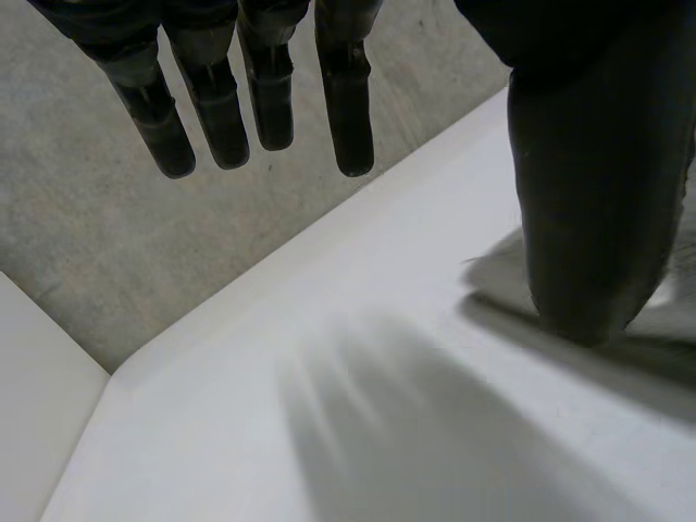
viewer distance to point <70, 65>:
51.7cm.
point <222, 435> camera distance:
29.7cm.
range to point <378, 211>:
52.0cm.
closest between point <452, 162> and point <386, 17>:
Point <452, 162>.
